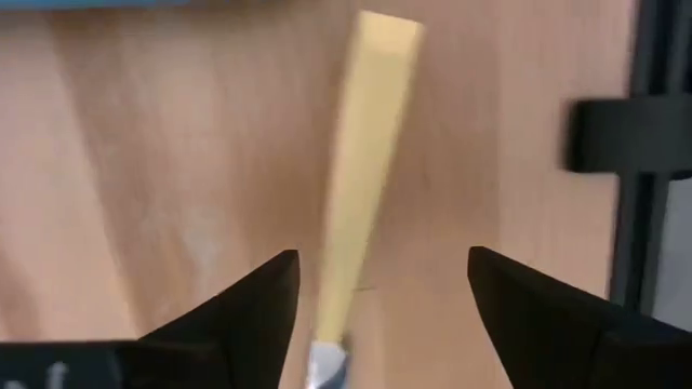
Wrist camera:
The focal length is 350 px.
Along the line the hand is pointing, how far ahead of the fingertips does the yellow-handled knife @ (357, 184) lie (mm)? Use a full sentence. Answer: The fingertips would draw level with the yellow-handled knife @ (357, 184) after a forward move of 19 mm.
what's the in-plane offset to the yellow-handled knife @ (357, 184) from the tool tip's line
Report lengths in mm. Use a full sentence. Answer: The horizontal and vertical correction to target the yellow-handled knife @ (357, 184) is 7 mm left and 19 mm up.
